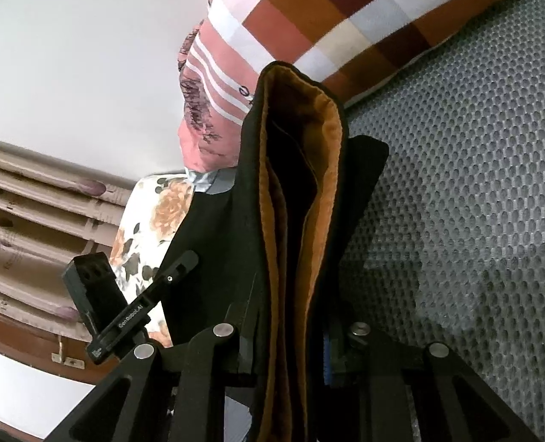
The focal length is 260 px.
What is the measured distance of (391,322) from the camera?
0.432 ft

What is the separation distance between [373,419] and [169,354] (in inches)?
2.48

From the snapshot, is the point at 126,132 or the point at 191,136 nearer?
the point at 191,136

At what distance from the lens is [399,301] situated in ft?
0.433

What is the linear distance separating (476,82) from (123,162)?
3.307 feet

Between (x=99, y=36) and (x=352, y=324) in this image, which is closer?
(x=352, y=324)

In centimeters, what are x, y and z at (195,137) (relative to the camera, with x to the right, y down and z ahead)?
(-13.5, -14.2, 42.4)

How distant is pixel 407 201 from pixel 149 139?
2.439ft

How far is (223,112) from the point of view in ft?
0.950

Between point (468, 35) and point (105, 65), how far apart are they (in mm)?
611

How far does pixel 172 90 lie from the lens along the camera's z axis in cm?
49.3

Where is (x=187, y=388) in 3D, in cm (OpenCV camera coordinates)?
(-2.2, 4.3, 5.5)

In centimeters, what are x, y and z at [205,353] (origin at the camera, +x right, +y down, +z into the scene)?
(-2.0, 3.9, 6.9)

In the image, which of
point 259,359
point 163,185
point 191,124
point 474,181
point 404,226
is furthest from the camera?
point 163,185

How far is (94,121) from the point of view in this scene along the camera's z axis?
0.602 m

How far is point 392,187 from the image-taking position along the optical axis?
15.4 cm

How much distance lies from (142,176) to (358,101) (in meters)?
0.954

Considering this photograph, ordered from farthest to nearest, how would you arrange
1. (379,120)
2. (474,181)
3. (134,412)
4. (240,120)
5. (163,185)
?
(163,185) > (240,120) > (379,120) > (474,181) > (134,412)

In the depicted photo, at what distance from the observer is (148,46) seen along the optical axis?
1.218ft

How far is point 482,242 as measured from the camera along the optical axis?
9.8 centimetres

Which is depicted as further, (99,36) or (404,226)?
(99,36)

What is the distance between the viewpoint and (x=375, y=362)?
6.2 centimetres

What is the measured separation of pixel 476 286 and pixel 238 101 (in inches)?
10.68
